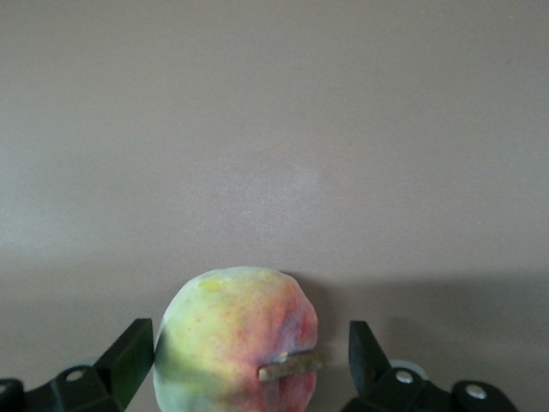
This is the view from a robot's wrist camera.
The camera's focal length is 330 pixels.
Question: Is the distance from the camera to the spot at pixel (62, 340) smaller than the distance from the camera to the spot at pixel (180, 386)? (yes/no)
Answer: no

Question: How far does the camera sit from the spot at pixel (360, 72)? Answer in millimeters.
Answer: 201 millimeters

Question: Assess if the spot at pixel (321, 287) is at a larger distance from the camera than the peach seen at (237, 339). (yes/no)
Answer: yes

